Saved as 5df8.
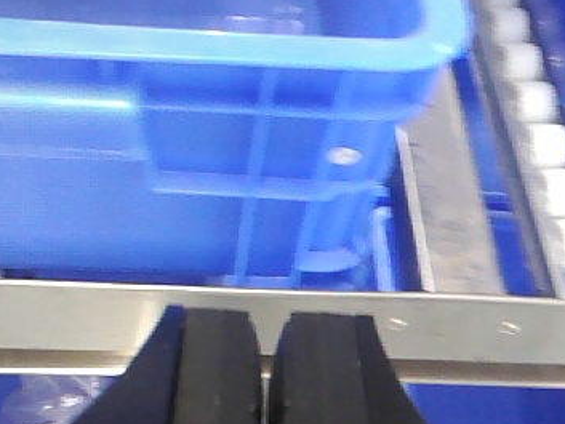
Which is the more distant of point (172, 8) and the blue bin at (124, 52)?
point (172, 8)
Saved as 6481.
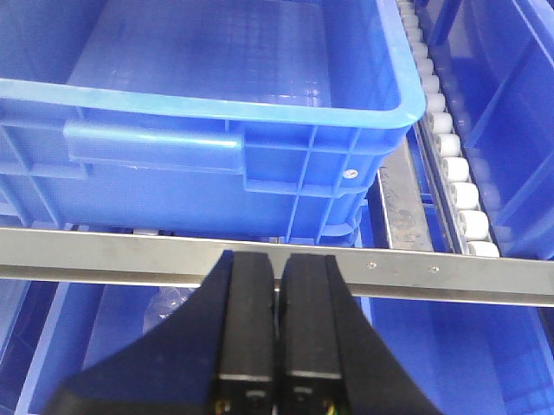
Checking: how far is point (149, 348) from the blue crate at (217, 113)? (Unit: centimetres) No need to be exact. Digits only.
18
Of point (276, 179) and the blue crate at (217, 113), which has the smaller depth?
blue crate at (217, 113)
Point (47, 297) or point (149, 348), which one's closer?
point (149, 348)
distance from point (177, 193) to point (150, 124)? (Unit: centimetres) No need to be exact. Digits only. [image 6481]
8
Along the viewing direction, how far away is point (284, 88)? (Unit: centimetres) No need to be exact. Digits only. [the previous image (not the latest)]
26
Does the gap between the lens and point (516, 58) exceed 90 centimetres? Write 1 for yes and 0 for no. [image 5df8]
0
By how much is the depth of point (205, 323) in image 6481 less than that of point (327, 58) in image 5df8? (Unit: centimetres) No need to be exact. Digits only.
16
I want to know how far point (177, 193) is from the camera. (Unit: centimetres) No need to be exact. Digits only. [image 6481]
32
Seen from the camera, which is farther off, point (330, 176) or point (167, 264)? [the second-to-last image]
point (167, 264)
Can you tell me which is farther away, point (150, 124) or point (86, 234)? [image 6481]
point (86, 234)
